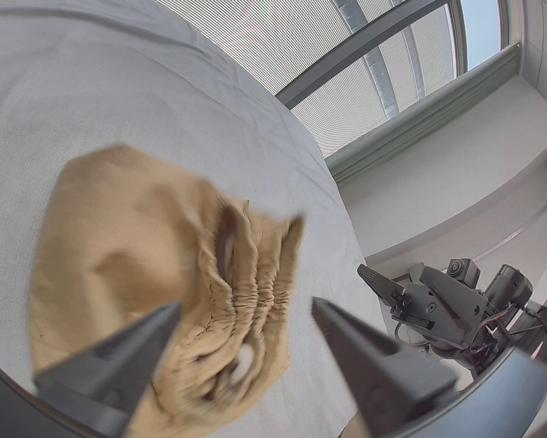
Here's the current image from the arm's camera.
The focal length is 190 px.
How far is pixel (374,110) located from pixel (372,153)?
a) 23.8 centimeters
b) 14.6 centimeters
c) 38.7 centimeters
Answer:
c
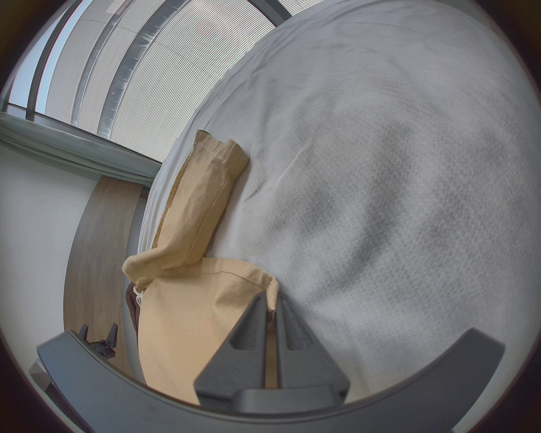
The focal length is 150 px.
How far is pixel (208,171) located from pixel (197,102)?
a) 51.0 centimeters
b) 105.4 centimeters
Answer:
b
